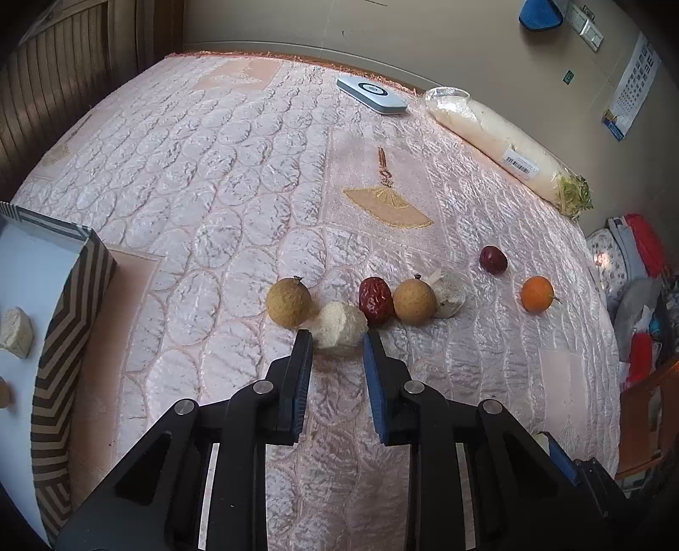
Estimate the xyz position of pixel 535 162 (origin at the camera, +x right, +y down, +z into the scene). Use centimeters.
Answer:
(28.3, -16.3, 26.5)

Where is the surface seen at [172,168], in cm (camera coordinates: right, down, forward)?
(-12.9, -8.7, 16.5)

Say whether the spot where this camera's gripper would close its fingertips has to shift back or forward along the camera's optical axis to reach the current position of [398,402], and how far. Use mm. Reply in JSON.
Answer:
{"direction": "back", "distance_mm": 55}

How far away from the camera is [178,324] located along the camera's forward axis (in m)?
0.119

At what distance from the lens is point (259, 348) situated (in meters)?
0.126

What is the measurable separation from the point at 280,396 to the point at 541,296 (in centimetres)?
21.2

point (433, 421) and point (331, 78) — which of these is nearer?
point (433, 421)

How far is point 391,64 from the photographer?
470 mm

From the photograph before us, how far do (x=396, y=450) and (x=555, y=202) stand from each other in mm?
425

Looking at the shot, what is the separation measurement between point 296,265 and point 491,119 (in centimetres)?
33.3

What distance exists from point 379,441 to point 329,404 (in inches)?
1.35

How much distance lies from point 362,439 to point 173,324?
11.5 centimetres

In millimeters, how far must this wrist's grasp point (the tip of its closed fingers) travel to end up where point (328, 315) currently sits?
17

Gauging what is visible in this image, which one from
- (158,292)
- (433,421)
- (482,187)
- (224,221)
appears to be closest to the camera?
(433,421)

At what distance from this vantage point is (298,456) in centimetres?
10.5

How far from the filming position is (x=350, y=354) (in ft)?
0.446

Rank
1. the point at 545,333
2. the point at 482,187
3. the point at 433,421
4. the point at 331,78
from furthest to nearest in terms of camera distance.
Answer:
the point at 331,78, the point at 482,187, the point at 545,333, the point at 433,421

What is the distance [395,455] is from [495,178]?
339 millimetres

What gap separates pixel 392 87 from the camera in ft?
1.142

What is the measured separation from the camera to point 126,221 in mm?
135

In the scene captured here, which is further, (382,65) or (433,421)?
(382,65)

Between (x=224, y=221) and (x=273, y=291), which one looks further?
(x=224, y=221)

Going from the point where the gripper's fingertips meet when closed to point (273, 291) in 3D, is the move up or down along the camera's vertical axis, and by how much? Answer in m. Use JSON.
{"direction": "up", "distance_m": 0.028}

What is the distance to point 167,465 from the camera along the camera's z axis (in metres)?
0.042

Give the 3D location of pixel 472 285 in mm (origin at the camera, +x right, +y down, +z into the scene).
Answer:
(105, 6, 182)

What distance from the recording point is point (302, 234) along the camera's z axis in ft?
0.541

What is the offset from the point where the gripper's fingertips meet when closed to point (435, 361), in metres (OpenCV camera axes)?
(0.061, 0.017, 0.015)
